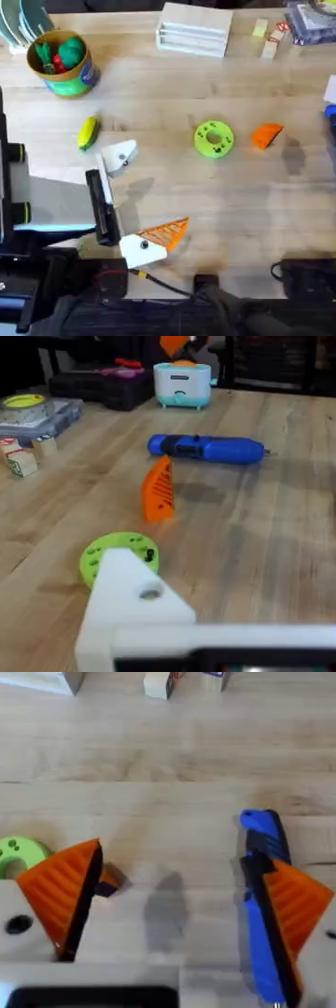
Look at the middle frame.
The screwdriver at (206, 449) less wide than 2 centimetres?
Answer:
No.
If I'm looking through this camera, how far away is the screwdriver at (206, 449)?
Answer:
57.8 centimetres.
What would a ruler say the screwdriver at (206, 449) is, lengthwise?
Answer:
20.7 centimetres.
